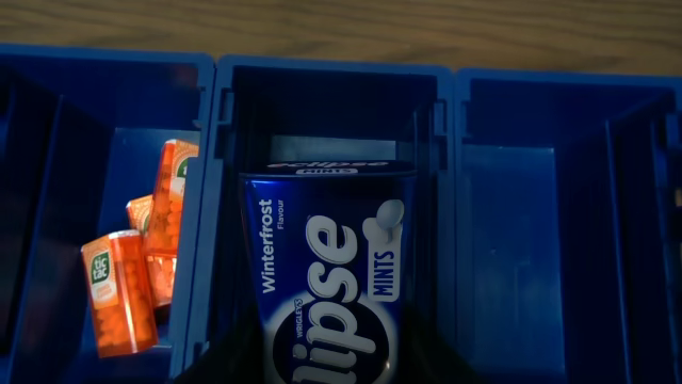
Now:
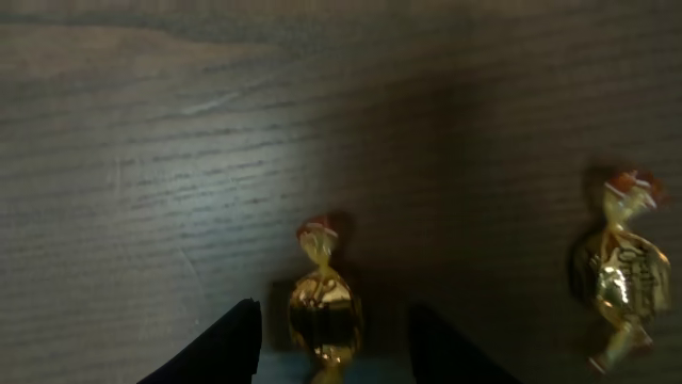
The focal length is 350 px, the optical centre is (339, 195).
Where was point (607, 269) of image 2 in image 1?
out of view
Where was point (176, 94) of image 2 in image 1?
out of view
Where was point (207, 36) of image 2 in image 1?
out of view
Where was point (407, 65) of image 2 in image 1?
out of view
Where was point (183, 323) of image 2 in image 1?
out of view
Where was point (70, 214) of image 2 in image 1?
out of view
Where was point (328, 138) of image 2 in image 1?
out of view
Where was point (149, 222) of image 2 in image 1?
out of view
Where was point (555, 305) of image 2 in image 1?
out of view
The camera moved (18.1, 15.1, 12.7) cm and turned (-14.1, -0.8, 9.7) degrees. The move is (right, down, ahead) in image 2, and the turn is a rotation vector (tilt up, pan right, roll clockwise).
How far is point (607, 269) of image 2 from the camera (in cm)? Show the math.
Same point in image 1: out of view, so can't triangulate
Estimated depth ≈ 9.3 cm
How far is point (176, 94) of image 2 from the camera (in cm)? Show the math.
Same point in image 1: out of view, so can't triangulate
Estimated depth ≈ 10.2 cm
